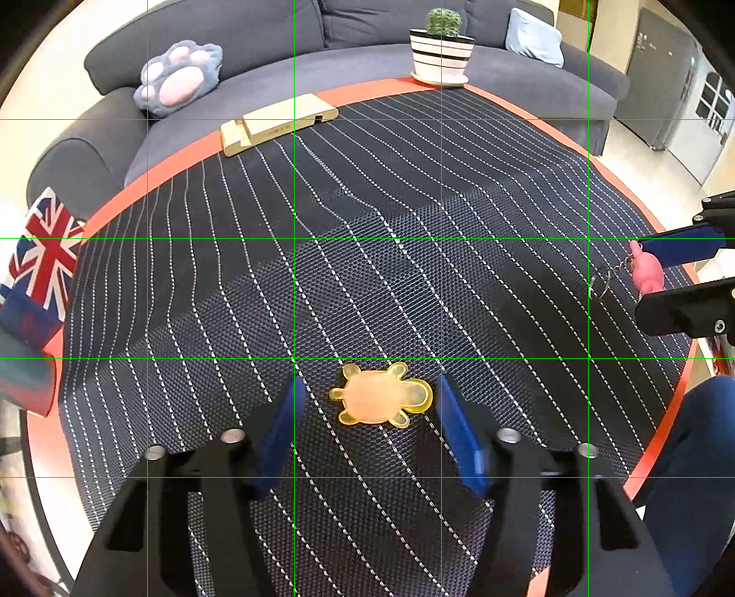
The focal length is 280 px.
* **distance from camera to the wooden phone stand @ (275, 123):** 23.5 cm
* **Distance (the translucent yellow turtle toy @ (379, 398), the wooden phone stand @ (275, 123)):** 28.0 cm
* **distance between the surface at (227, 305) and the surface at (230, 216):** 8.8 cm
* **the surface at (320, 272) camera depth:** 15.1 cm
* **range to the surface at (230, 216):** 18.9 cm
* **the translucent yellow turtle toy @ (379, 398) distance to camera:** 11.5 cm
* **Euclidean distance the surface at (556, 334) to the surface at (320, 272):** 13.9 cm
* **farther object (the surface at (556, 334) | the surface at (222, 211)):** the surface at (222, 211)
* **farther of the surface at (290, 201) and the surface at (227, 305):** the surface at (290, 201)
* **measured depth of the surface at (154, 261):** 17.4 cm
